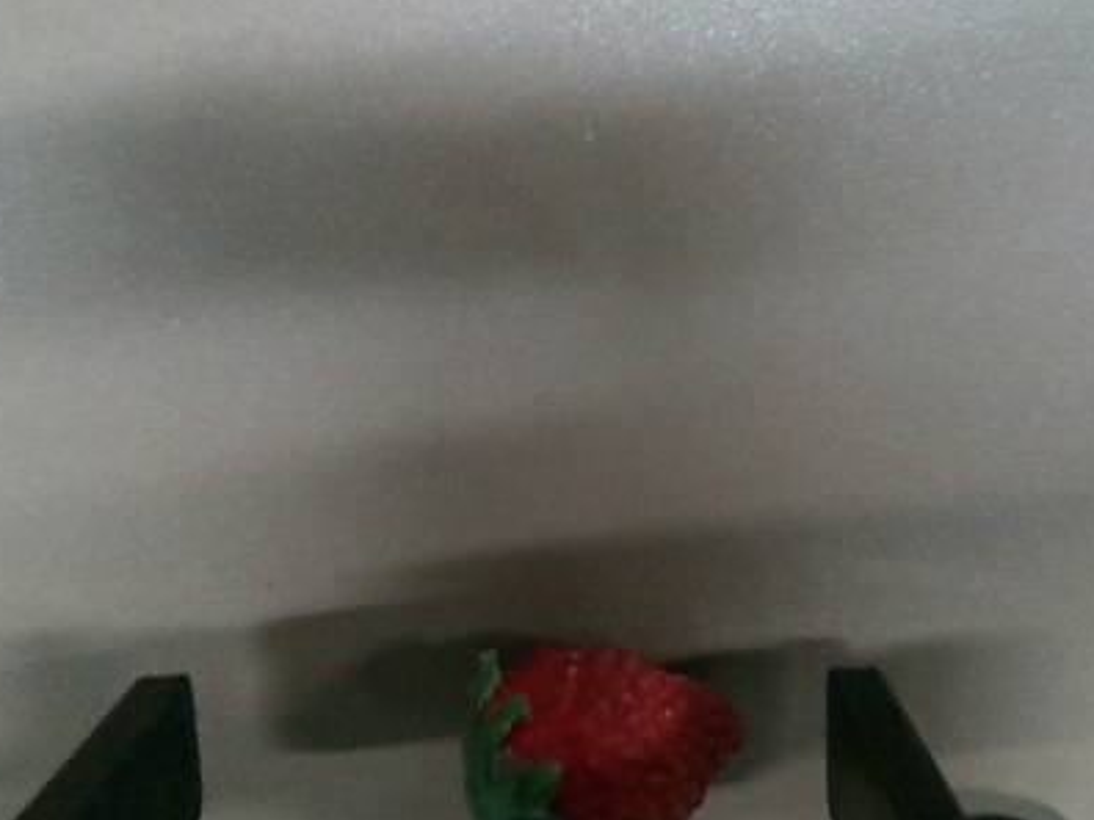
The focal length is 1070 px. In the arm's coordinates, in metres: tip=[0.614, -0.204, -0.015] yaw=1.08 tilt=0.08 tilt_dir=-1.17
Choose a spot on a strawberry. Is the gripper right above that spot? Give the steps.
Strawberry: at (598, 749)
Where the gripper would land: (514, 688)
Gap right in the image ≈ 0.013 m
Gap up in the image ≈ 0.009 m (measured in the arm's xy plane; from this camera angle, the point appears below the landing spot)
Image right, in the arm's axes = (cos(yaw), sin(yaw)) = (cos(1.08), sin(1.08)) = (0.471, 0.882)
Image up, in the arm's axes = (-sin(yaw), cos(yaw)) = (-0.882, 0.471)
Move = gap right * image right + gap up * image up = 0.013 * (0.471, 0.882) + 0.009 * (-0.882, 0.471) = (-0.002, 0.016) m
Target = tip + move = (0.614, -0.204) + (-0.002, 0.016) = (0.612, -0.188) m
Distance to move = sqrt((-0.002)^2 + 0.016^2) = 0.016 m
Lined up (within 0.02 m)? 0.016 < 0.02, so yes
